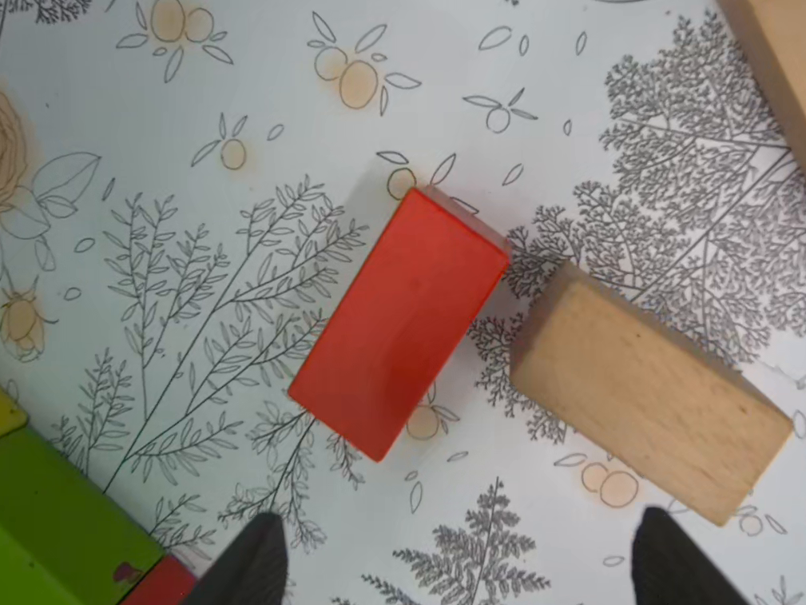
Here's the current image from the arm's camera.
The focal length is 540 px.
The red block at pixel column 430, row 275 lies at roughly 0.129m from the camera.
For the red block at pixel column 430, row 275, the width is 0.029m.
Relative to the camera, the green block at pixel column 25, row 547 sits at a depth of 0.148m.
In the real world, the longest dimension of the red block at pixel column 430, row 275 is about 0.061m.
